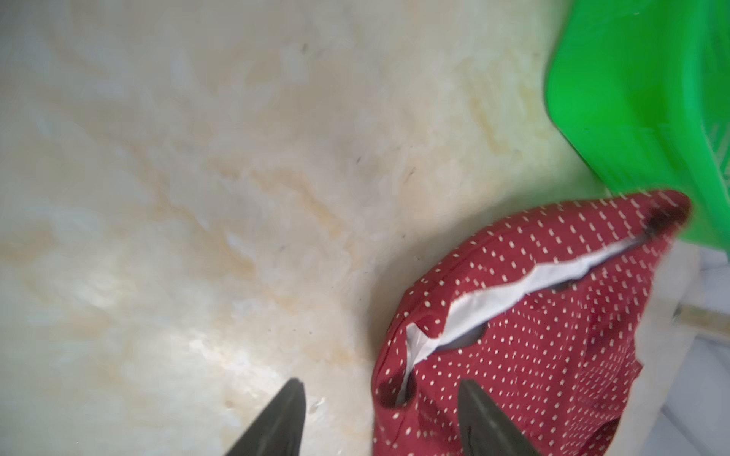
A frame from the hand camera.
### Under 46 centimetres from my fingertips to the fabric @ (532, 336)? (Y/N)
Y.

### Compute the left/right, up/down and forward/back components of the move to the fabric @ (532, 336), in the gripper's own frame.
14.3 centimetres right, 8.7 centimetres down, 9.9 centimetres forward.

